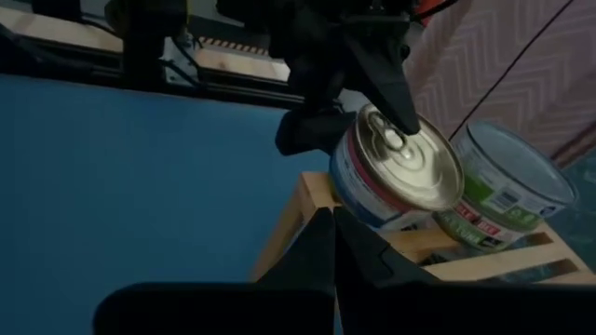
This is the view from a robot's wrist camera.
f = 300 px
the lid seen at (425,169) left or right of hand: Right.
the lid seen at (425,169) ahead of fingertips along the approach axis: 81 mm.
